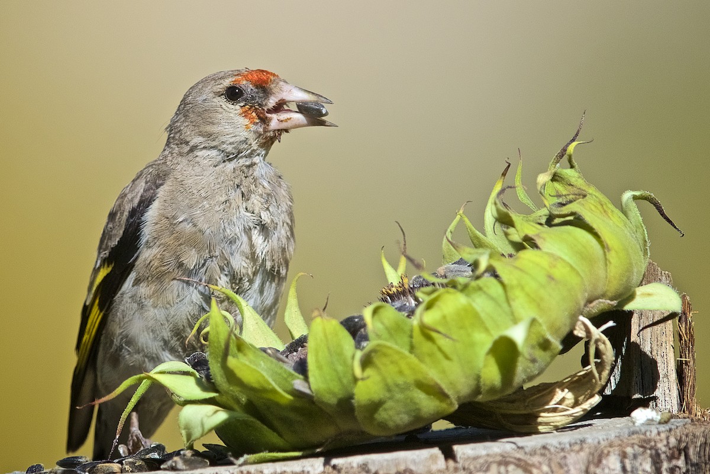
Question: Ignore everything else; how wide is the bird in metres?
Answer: ~0.048 meters

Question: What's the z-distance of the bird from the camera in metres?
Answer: ~0.268 meters

